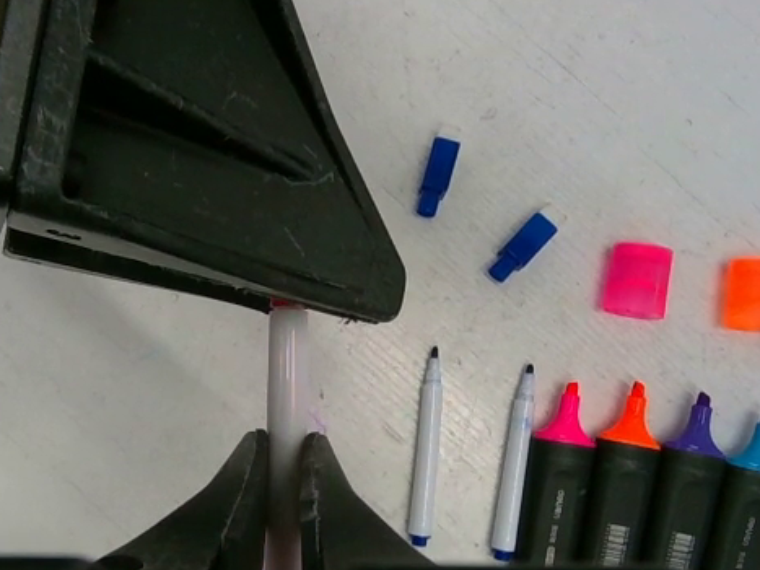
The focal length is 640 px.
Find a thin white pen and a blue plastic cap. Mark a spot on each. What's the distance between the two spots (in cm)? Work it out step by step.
Thin white pen: at (518, 442), depth ≈ 28.0 cm
Blue plastic cap: at (536, 232), depth ≈ 28.1 cm
Difference in the image plane ≈ 9.3 cm
Depth difference = 28.1 - 28.0 = 0.1 cm
Straight-line distance = √(difference in the image plane² + depth difference²) = √(9.3² + 0.1²) = 9.3 cm
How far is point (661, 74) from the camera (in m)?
0.294
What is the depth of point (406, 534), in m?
0.287
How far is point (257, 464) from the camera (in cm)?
12.7
